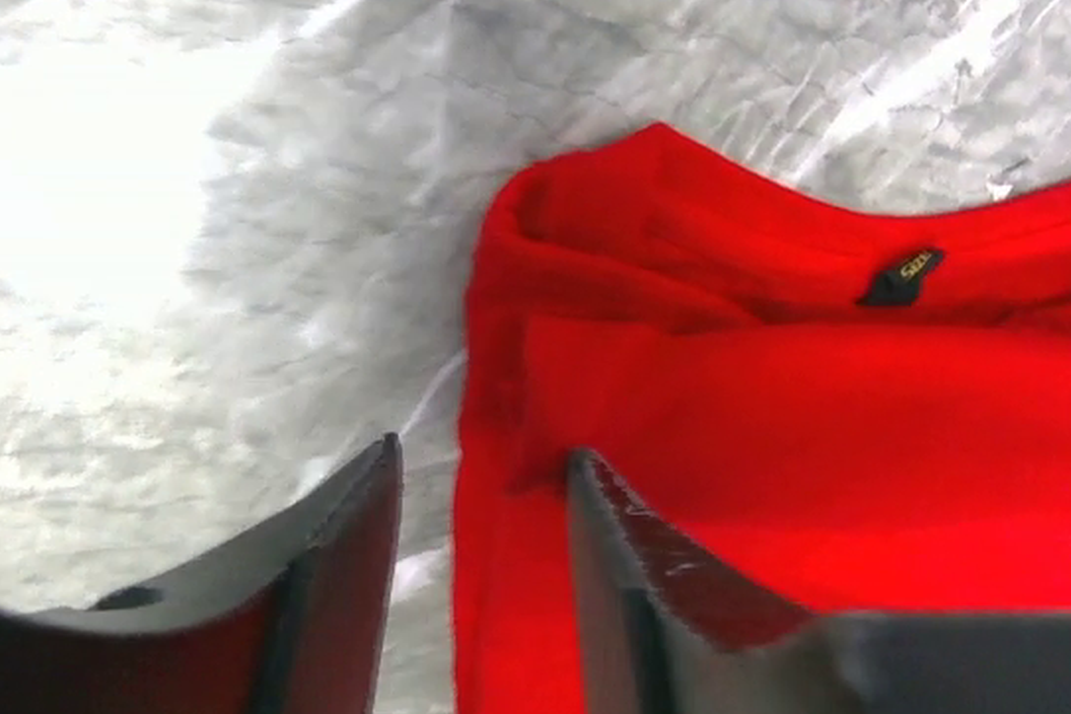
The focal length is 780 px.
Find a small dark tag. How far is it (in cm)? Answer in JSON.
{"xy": [896, 286], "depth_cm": 19.5}
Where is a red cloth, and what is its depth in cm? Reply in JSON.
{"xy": [935, 454], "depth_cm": 19.8}
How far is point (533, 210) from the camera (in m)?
0.164
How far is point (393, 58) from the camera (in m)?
0.150
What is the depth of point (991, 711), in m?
0.031
